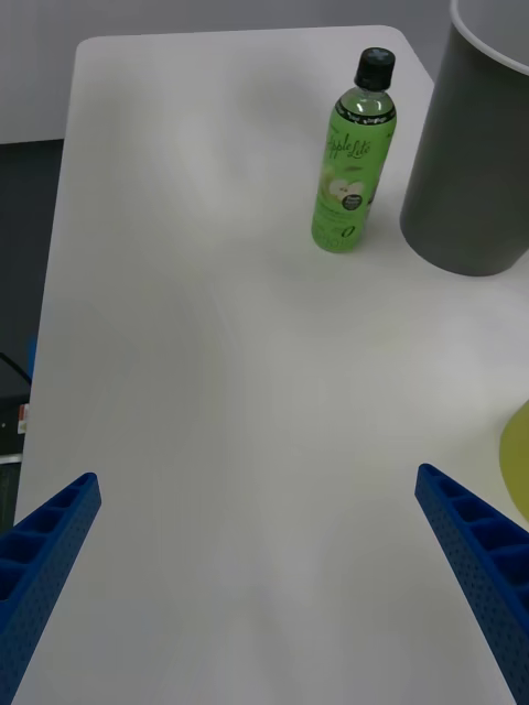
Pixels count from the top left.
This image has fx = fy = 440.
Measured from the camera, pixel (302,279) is 49.7 centimetres away.
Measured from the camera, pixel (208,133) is 62.1 centimetres away.
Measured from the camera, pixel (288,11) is 140.5 centimetres away.
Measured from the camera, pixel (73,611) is 31.8 centimetres away.
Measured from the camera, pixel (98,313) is 44.6 centimetres away.
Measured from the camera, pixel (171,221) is 52.4 centimetres away.
